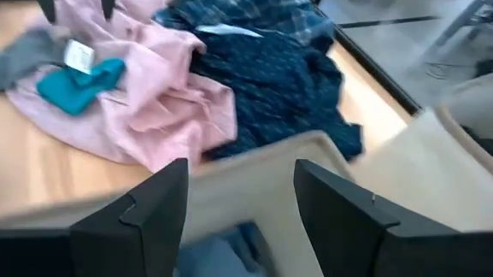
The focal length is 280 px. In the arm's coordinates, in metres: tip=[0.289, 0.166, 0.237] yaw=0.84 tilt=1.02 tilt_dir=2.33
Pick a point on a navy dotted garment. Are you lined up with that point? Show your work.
Navy dotted garment: pixel (283, 77)
Where the gripper would land if it went straight down: (200, 270)
Offset right in the image ≈ 0.103 m
Offset up in the image ≈ 0.243 m
Image right, in the arm's axes = (cos(yaw), sin(yaw)) = (cos(0.84), sin(0.84)) = (0.667, 0.745)
Image up, in the arm's axes = (-sin(yaw), cos(yaw)) = (-0.745, 0.667)
Move = offset right * image right + offset up * image up = 0.103 * (0.667, 0.745) + 0.243 * (-0.745, 0.667) = (-0.112, 0.239) m
Goal = tip + move = (0.289, 0.166) + (-0.112, 0.239) = (0.177, 0.405) m
Length of the move = sqrt((-0.112)^2 + 0.239^2) = 0.264 m
Lined up (within 0.02 m)? 0.264 >= 0.02, so no
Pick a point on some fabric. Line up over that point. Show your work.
Fabric: pixel (36, 50)
Where the gripper would land if it went straight down: (200, 270)
Offset right in the image ≈ -0.260 m
Offset up in the image ≈ 0.283 m
Image right, in the arm's axes = (cos(yaw), sin(yaw)) = (cos(0.84), sin(0.84)) = (0.667, 0.745)
Image up, in the arm's axes = (-sin(yaw), cos(yaw)) = (-0.745, 0.667)
Move = offset right * image right + offset up * image up = -0.260 * (0.667, 0.745) + 0.283 * (-0.745, 0.667) = (-0.384, -0.005) m
Goal = tip + move = (0.289, 0.166) + (-0.384, -0.005) = (-0.095, 0.161) m
Length of the move = sqrt((-0.384)^2 + (-0.005)^2) = 0.384 m
Lined up before the move (within 0.02 m)? 0.384 >= 0.02, so no
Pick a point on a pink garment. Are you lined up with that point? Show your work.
Pink garment: pixel (161, 119)
Where the gripper would land if it went straight down: (200, 270)
Offset right in the image ≈ -0.059 m
Offset up in the image ≈ 0.171 m
Image right, in the arm's axes = (cos(yaw), sin(yaw)) = (cos(0.84), sin(0.84)) = (0.667, 0.745)
Image up, in the arm's axes = (-sin(yaw), cos(yaw)) = (-0.745, 0.667)
Move = offset right * image right + offset up * image up = -0.059 * (0.667, 0.745) + 0.171 * (-0.745, 0.667) = (-0.167, 0.070) m
Goal = tip + move = (0.289, 0.166) + (-0.167, 0.070) = (0.122, 0.236) m
Length of the move = sqrt((-0.167)^2 + 0.070^2) = 0.181 m
Lined up (within 0.02 m)? 0.181 >= 0.02, so no
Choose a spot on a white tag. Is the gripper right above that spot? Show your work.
White tag: pixel (78, 55)
Where the gripper would land if it went straight down: (200, 270)
Offset right in the image ≈ -0.191 m
Offset up in the image ≈ 0.268 m
Image right, in the arm's axes = (cos(yaw), sin(yaw)) = (cos(0.84), sin(0.84)) = (0.667, 0.745)
Image up, in the arm's axes = (-sin(yaw), cos(yaw)) = (-0.745, 0.667)
Move = offset right * image right + offset up * image up = -0.191 * (0.667, 0.745) + 0.268 * (-0.745, 0.667) = (-0.327, 0.036) m
Goal = tip + move = (0.289, 0.166) + (-0.327, 0.036) = (-0.038, 0.202) m
Length of the move = sqrt((-0.327)^2 + 0.036^2) = 0.329 m
Lined up (within 0.02 m)? 0.329 >= 0.02, so no
